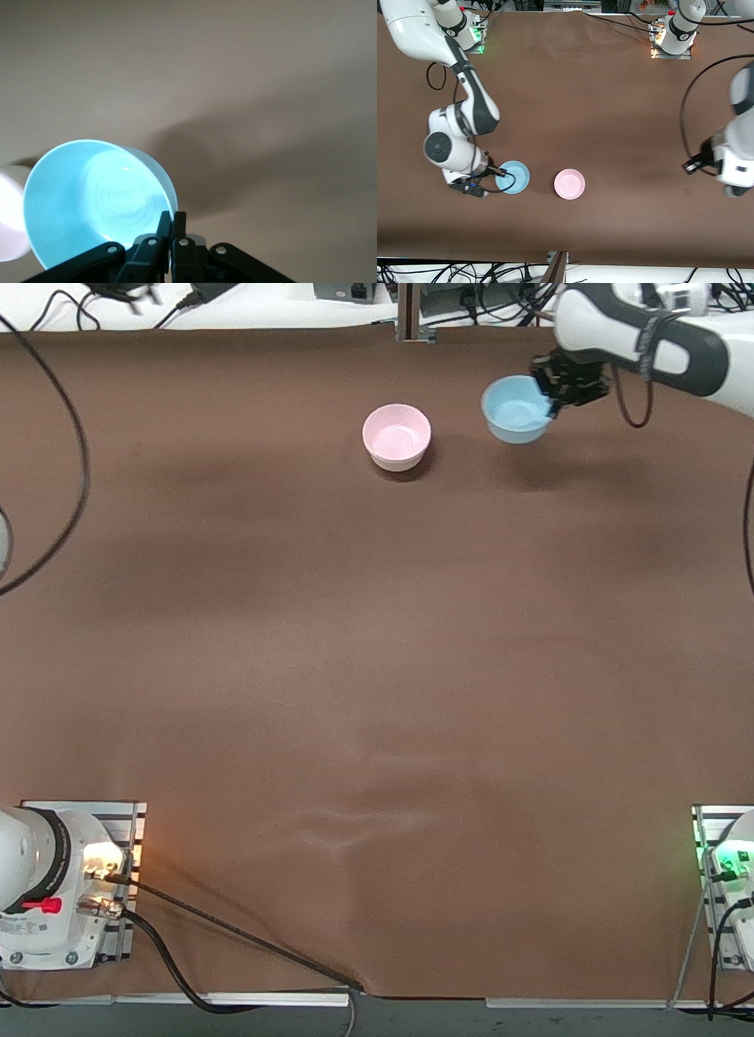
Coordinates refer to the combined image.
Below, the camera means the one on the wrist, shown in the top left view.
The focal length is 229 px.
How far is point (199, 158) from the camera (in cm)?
27.3
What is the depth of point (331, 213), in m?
0.267
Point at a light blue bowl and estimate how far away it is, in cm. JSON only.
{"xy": [94, 201], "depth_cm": 19.2}
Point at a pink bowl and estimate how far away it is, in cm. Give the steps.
Pixel: (9, 214)
Edges: (15, 165), (15, 258)
Apparent size = 258 - 165 = 93 px
Actual size: about 11.1 cm
Depth = focal length * actual size / apparent size = 229 * 11.1 / 93 = 27.3 cm
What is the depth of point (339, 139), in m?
0.249
